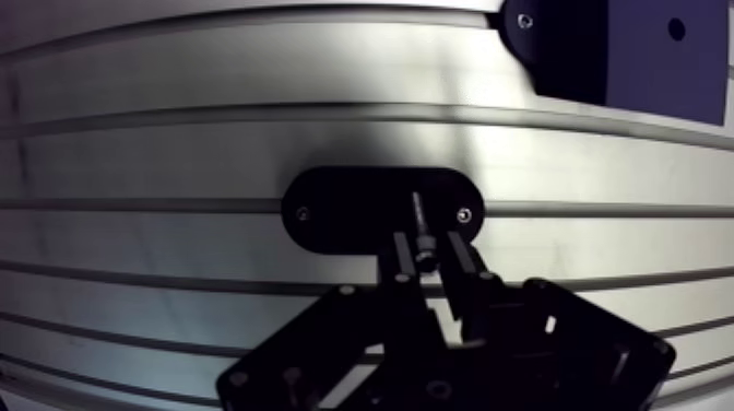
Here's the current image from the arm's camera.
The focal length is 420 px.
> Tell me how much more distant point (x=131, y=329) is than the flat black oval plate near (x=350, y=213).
I'd say 1.7 inches.
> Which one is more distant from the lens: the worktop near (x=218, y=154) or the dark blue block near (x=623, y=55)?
My answer is the worktop.
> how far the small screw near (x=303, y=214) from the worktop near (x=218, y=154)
Estimated: 2.2 inches.
